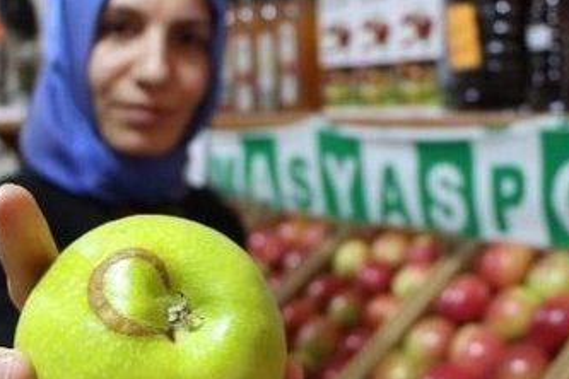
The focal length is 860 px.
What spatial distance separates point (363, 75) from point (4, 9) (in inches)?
52.5

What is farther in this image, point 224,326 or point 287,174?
point 287,174

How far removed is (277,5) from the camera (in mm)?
1699

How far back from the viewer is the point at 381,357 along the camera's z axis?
122 centimetres

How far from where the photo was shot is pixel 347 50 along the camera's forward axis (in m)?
1.47

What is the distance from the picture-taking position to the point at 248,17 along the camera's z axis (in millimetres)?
1757

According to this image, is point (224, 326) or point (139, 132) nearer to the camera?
point (224, 326)

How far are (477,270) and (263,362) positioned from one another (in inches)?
38.8

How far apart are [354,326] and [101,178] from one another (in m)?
0.55

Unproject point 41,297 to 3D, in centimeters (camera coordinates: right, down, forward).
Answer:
(-10, 4, 35)

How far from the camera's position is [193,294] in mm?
350

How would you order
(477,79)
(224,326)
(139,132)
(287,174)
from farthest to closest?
(287,174) > (477,79) > (139,132) > (224,326)

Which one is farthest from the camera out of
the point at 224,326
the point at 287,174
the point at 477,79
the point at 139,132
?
the point at 287,174

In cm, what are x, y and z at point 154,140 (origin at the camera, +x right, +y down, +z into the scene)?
(-15, -6, 105)

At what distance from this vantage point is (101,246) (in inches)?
14.0

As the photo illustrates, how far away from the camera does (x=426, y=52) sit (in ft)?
4.34

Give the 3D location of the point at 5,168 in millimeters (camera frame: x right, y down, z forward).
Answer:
(-558, -42, 1790)

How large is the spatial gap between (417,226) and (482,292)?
0.74ft

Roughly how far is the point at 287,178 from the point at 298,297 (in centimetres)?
33

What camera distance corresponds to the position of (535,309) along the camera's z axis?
1.15 meters

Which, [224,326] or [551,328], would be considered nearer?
[224,326]

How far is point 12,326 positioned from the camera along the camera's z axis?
0.44 metres

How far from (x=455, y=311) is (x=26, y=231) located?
0.94 m
